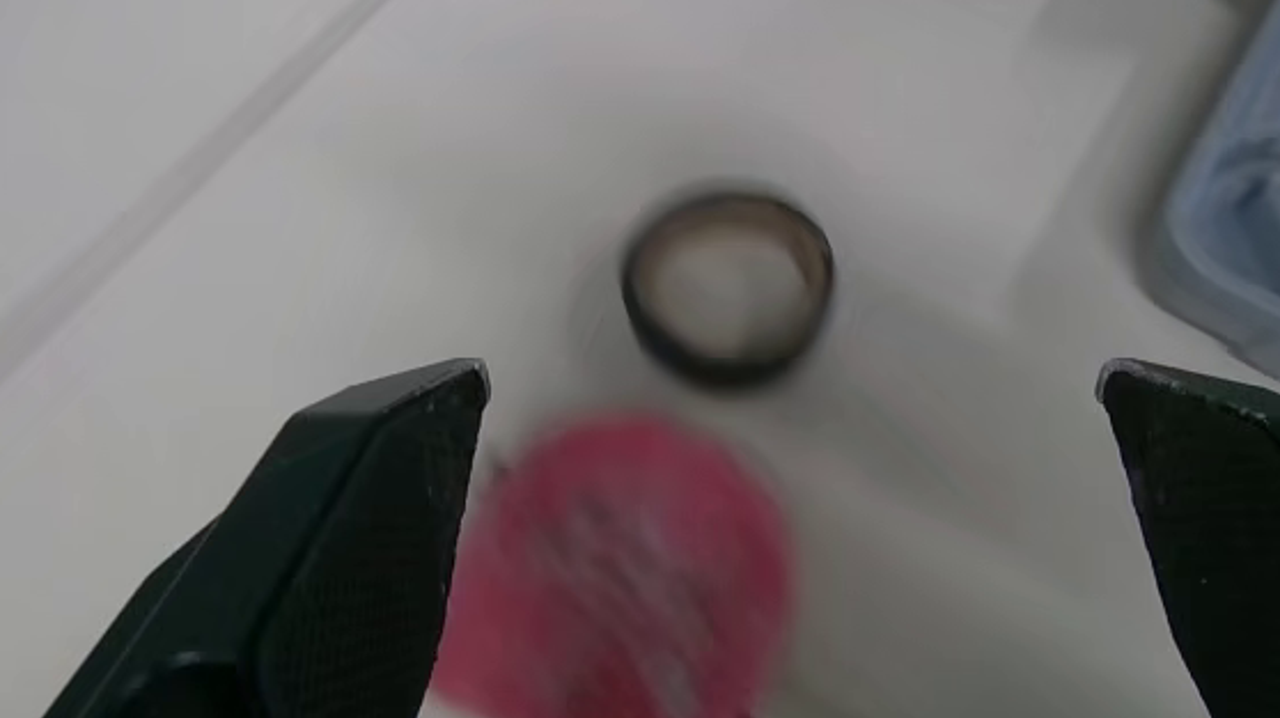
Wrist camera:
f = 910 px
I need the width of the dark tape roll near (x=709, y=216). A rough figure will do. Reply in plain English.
The estimated width of the dark tape roll near (x=709, y=216) is 4 cm.
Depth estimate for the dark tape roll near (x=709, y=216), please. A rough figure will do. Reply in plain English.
In this image, the depth of the dark tape roll near (x=709, y=216) is roughly 19 cm.
